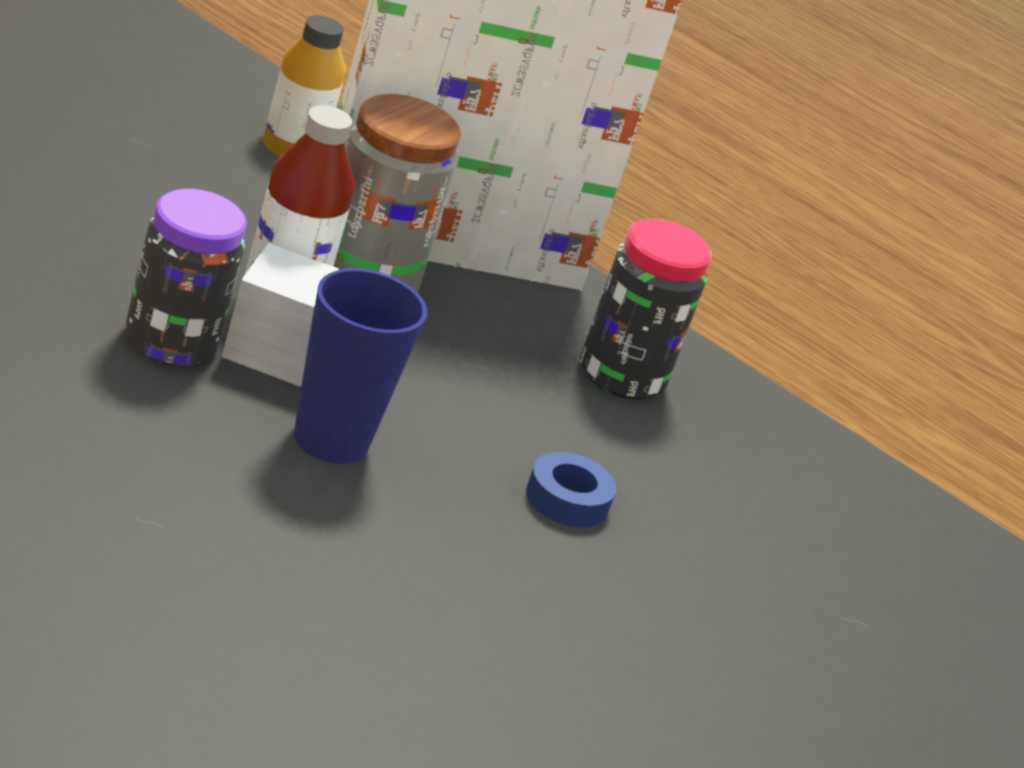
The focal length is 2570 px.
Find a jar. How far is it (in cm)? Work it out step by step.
Position in the image: (397, 185)
Endpoints: (353, 176), (444, 203)
Size in pixels = √((444 − 353)² + (203 − 176)²) = 95 px
True size ≈ 6.8 cm
Depth = focal length × true size ÷ size in pixels = 2570 × 6.8 ÷ 95 = 184.0 cm
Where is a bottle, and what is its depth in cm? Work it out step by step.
Position in the image: (309, 191)
Endpoints: (294, 252), (332, 107)
Size in pixels = √((332 − 294)² + (252 − 107)²) = 150 px
True size ≈ 10.3 cm
Depth = focal length × true size ÷ size in pixels = 2570 × 10.3 ÷ 150 = 176.5 cm
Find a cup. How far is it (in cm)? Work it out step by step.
Position in the image: (354, 360)
Endpoints: (345, 463), (376, 271)
Size in pixels = √((376 − 345)² + (463 − 271)²) = 194 px
True size ≈ 12.8 cm
Depth = focal length × true size ÷ size in pixels = 2570 × 12.8 ÷ 194 = 169.6 cm
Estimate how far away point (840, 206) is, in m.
4.058
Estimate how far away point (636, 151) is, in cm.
401.9
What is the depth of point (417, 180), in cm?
178.9
